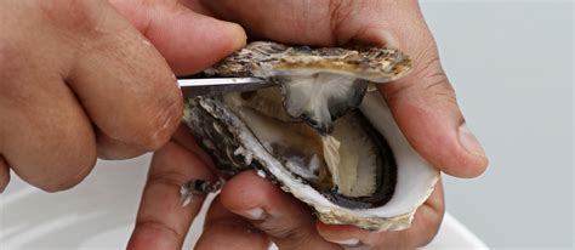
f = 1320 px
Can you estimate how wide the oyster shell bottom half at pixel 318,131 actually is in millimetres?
about 52 millimeters
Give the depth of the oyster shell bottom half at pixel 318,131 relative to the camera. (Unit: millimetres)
about 432 millimeters
